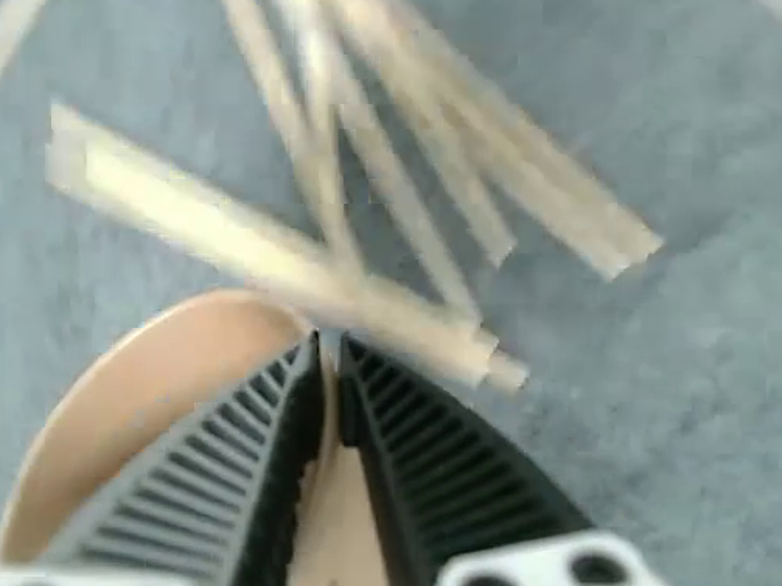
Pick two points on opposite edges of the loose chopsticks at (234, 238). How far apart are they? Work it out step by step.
Real size ~ 21.1 cm
Opposite edges: (50, 141), (517, 388)
Size in the image = sqrt((517 - 50)**2 + (388 - 141)**2) = 528 px
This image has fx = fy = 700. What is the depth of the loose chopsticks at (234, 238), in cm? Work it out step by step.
Distance = focal length * real size / size in the image = 700 * 21.1 / 528 = 28.0 cm
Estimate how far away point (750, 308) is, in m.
0.277
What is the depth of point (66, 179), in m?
0.282
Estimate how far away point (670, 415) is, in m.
0.278
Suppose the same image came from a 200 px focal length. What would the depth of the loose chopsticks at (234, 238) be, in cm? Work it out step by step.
Distance = focal length * real size / size in the image = 200 * 21.1 / 528 = 8.0 cm
